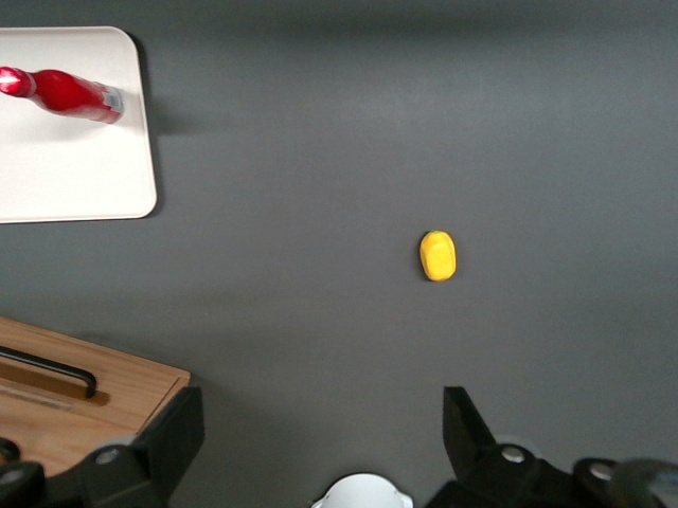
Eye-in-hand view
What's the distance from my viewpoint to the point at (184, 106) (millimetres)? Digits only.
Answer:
588
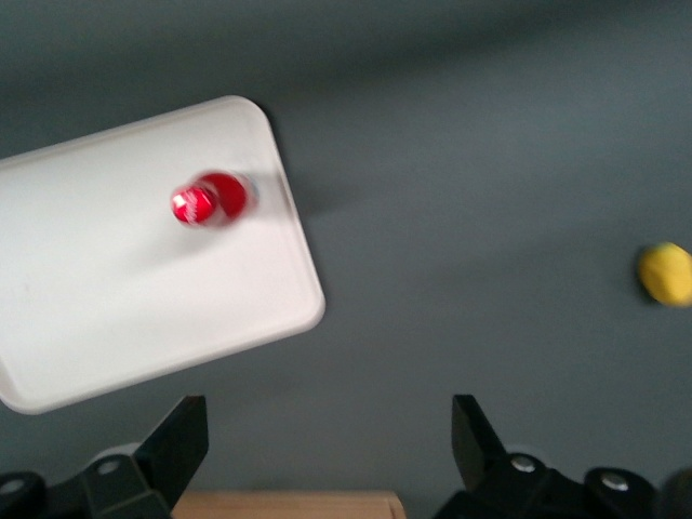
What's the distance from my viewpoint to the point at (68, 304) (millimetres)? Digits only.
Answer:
455
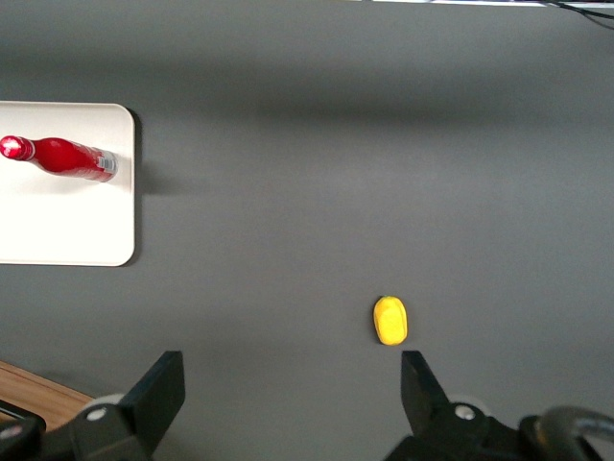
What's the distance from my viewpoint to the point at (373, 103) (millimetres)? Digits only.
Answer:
603
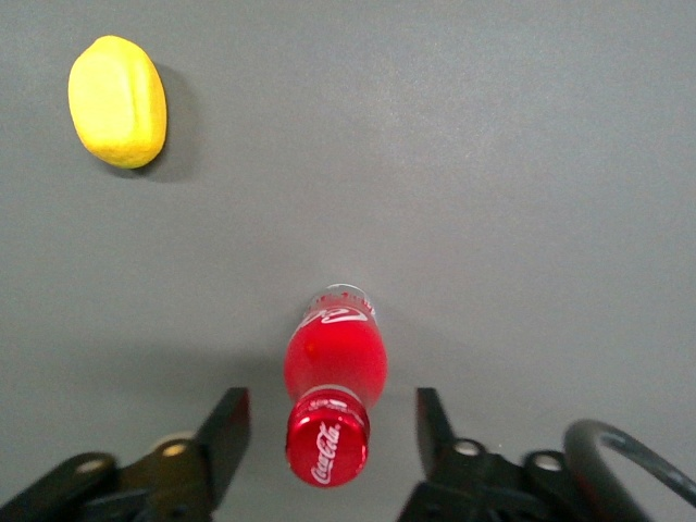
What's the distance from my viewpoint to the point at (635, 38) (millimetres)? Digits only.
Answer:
294
